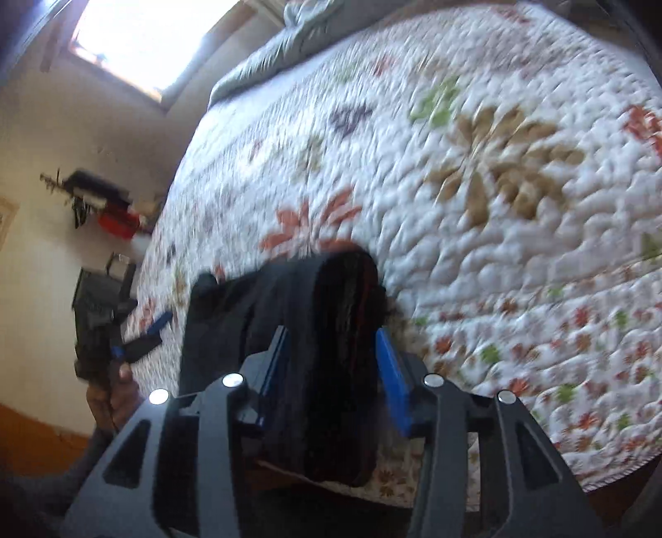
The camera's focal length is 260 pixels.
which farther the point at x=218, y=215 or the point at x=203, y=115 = point at x=203, y=115
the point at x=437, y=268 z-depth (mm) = 161
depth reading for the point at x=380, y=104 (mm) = 255
